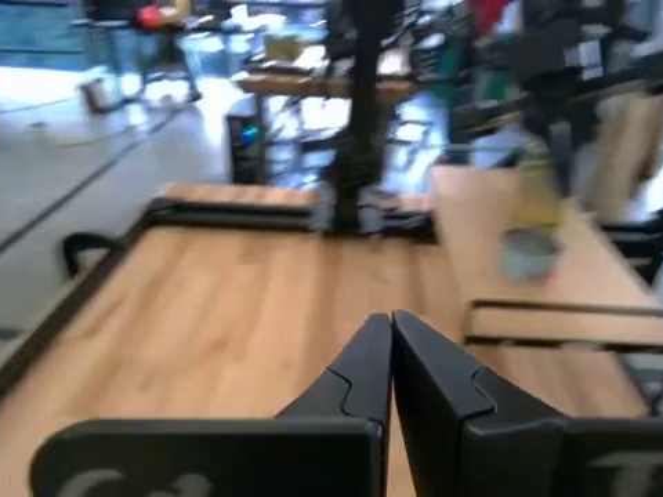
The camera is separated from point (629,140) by 198.0 cm.
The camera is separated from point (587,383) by 52.9 cm.
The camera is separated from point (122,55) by 439.7 cm.
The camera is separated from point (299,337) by 59.4 cm.
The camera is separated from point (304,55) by 227.3 cm.
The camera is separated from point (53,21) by 446.0 cm.
